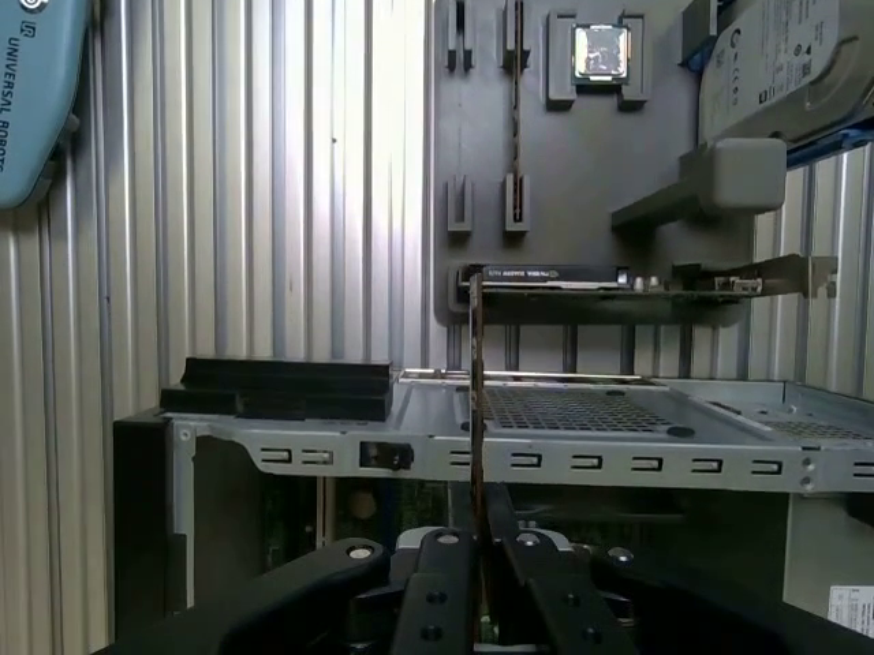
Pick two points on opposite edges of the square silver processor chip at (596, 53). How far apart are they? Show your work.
True span: about 3.4 cm
Edge pixels: (574, 53), (628, 53)
Span in pixels = 628 - 574 = 54 px
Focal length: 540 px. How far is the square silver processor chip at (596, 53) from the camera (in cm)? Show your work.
Distance = focal length * true span / span in pixels = 540 * 3.4 / 54 = 34.0 cm
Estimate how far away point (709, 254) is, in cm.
35.3
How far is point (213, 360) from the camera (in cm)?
23.2
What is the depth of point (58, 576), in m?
0.371
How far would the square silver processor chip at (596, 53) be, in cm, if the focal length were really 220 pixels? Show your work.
Distance = focal length * true span / span in pixels = 220 * 3.4 / 54 = 13.9 cm
